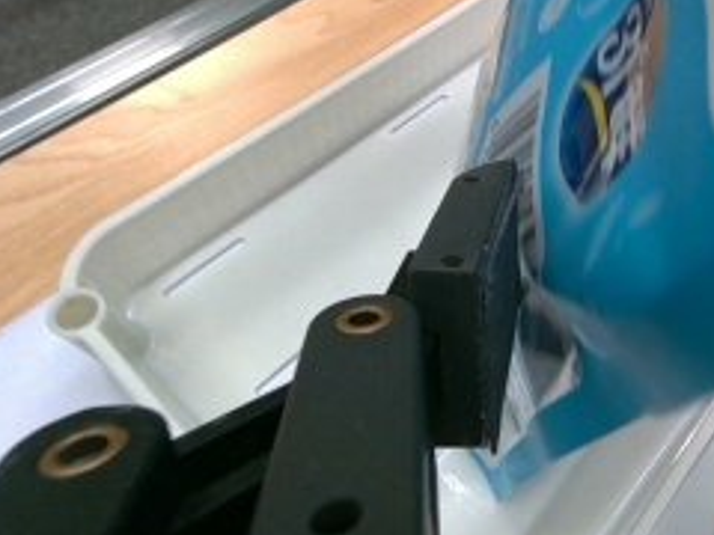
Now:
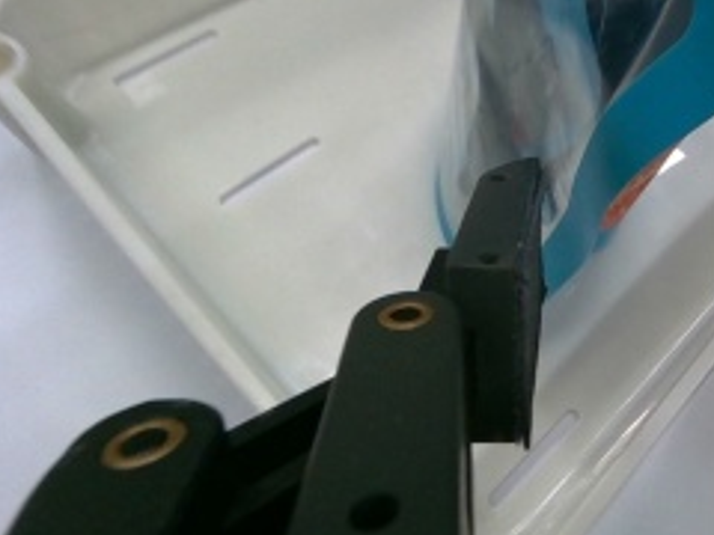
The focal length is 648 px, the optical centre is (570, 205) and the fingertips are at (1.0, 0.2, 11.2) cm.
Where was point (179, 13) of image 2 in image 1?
[214, 226]
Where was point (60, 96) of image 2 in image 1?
[126, 317]
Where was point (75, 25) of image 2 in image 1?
[135, 255]
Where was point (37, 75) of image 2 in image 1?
[111, 312]
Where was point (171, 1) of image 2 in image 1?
[207, 218]
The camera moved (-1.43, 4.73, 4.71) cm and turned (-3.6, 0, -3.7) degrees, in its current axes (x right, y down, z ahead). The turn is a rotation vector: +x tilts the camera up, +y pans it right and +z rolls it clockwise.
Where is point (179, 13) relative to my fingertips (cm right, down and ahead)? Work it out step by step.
In image 1: (214, 226)
Lens distortion: small
Corrected for the turn = (214, 226) rotated by (3.6, 0, 3.7) degrees = (214, 162)
Disparity in y = 162 - 13 = 149 px
Pixels from centre = 162 - 205 = -43 px
Depth = (focal length · move down - pixels from centre · move ahead) / disparity = (648 · 4.73 - (-43) · 4.71) / 149 = (3065.04 - (-202.53)) / 149 = 3267.57 / 149 = 21.9 cm
Right of the camera = (x - centre x) · depth / focal length = (179 - 570) · 21.9 / 648 = -13.2 cm
Down from the camera = (y - centre y) · depth / focal length = (13 - 205) · 21.9 / 648 = -6.5 cm
From the fingertips = (right, down, depth) - fingertips = (-13.2, -6.5, 21.9) - (1.0, 0.2, 11.2) = (-14.2, -6.7, 10.7) cm
Between the fingers? no
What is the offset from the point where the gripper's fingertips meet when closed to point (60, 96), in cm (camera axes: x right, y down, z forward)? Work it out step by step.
In image 1: (126, 317)
Lens distortion: small
Corrected for the turn = (126, 317) rotated by (3.6, 0, 3.7) degrees = (124, 247)
Disparity in y = 247 - 96 = 151 px
Pixels from centre = 247 - 205 = 42 px
Depth = (focal length · move down - pixels from centre · move ahead) / disparity = (648 · 4.73 - 42 · 4.71) / 151 = (3065.04 - 197.82) / 151 = 2867.22 / 151 = 19.0 cm
Right of the camera = (x - centre x) · depth / focal length = (60 - 570) · 19.0 / 648 = -15.0 cm
Down from the camera = (y - centre y) · depth / focal length = (96 - 205) · 19.0 / 648 = -3.2 cm
From the fingertips = (right, down, depth) - fingertips = (-15.0, -3.2, 19.0) - (1.0, 0.2, 11.2) = (-16.0, -3.4, 7.8) cm
Between the fingers? no
